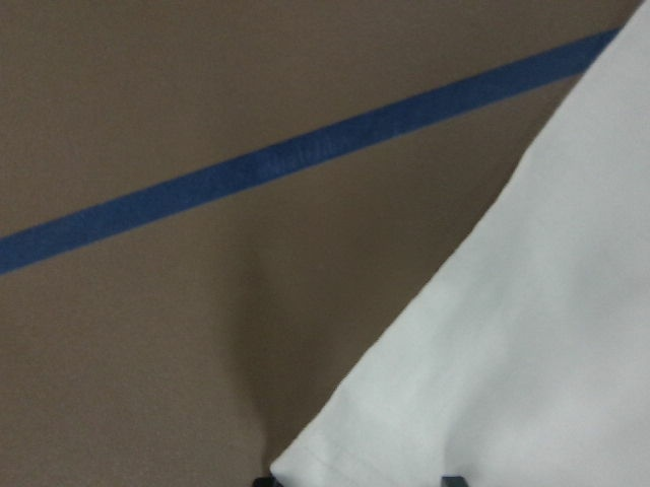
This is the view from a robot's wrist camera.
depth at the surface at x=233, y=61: 5in
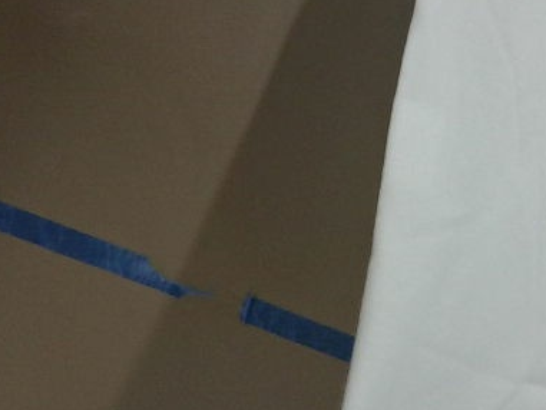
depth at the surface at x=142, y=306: 9in
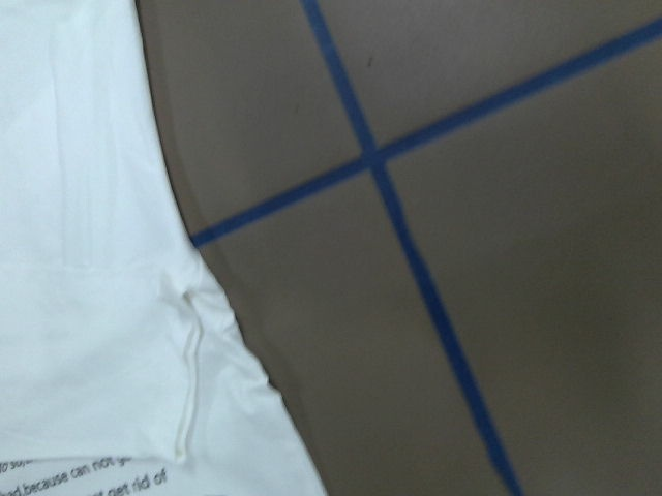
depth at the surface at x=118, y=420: 13in
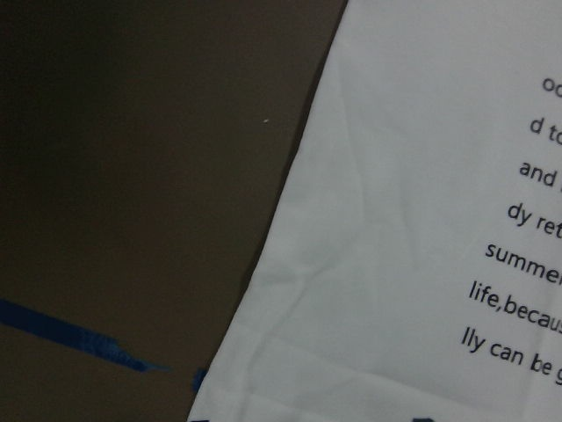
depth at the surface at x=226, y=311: 7in
